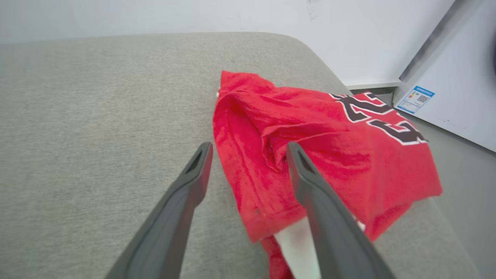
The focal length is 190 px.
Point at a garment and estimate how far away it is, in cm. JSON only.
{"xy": [329, 143], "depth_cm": 14.0}
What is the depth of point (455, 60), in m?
0.588
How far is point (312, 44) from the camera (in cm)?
59.3
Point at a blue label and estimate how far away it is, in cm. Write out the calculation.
Location: (416, 99)
Edge pixels: (408, 93), (422, 106)
Apparent span = √((422 − 408)² + (106 − 93)²) = 19 px
Physical span ≈ 7.6 cm
Depth = focal length × physical span ÷ apparent span = 190 × 7.6 ÷ 19 = 76.0 cm
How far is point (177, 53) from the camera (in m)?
0.279
